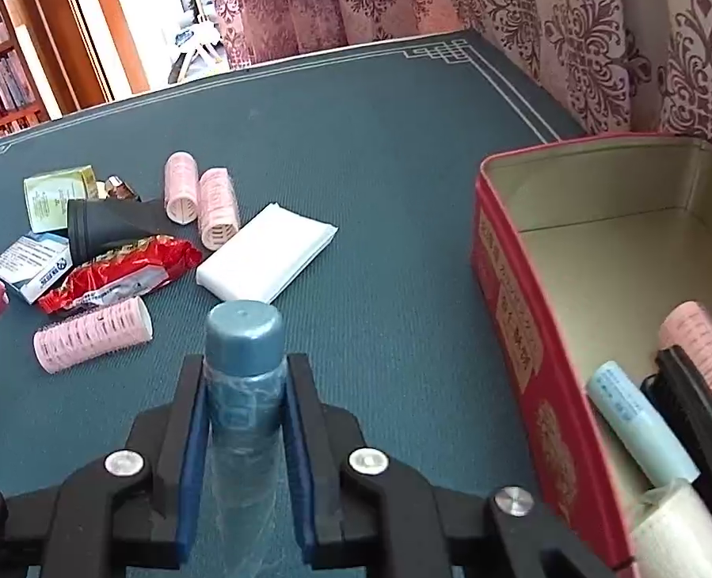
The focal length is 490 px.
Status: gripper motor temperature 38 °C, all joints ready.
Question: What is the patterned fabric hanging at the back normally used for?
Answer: It is a curtain, normally used to cover a window and block light.

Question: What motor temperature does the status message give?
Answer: 38 °C

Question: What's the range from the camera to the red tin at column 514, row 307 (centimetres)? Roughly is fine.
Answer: approximately 21 cm

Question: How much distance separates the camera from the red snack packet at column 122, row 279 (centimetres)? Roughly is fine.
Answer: approximately 28 cm

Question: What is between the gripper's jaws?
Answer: A clear bottle with a blue cap is between the gripper's jaws.

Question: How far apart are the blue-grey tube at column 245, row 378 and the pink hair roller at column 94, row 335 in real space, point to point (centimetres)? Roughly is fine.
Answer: approximately 19 cm

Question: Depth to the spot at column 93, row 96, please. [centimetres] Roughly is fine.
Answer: approximately 153 cm

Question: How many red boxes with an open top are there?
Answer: one red box

